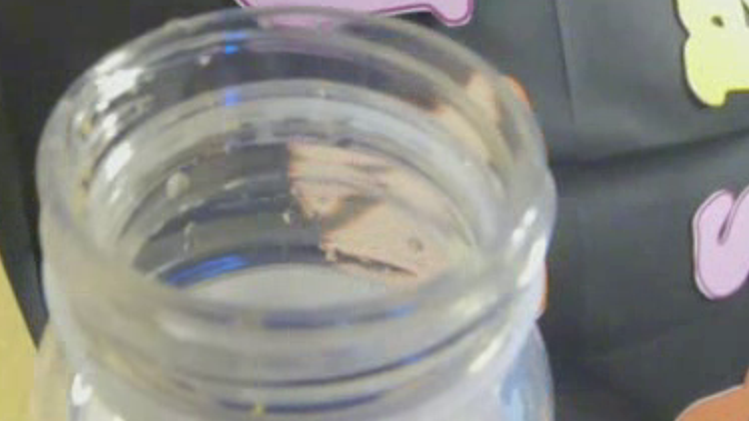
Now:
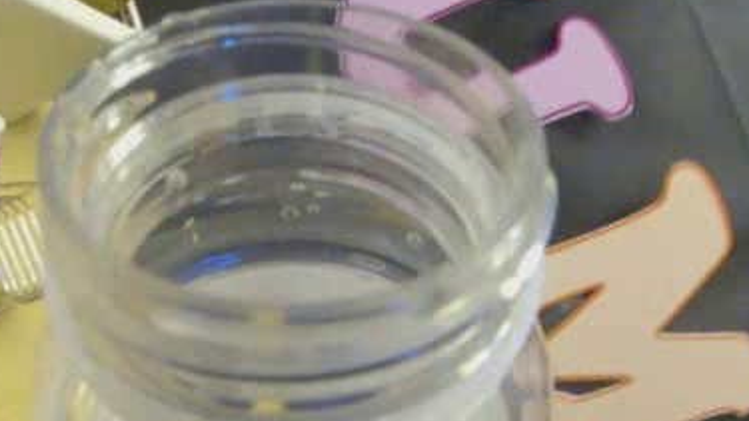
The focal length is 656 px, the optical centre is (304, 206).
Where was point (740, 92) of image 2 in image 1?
[570, 34]
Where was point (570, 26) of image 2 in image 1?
out of view
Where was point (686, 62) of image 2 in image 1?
out of view
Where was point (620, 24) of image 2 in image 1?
out of view
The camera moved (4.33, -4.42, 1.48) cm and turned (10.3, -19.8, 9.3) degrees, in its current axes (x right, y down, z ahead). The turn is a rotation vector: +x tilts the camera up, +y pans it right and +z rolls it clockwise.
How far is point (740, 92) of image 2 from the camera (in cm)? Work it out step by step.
In image 1: (570, 34)
Lens distortion: too large to triangulate
Depth by eye ≈ 63.5 cm
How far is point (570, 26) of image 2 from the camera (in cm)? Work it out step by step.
In image 1: out of view, so can't triangulate
Depth by eye ≈ 69.4 cm
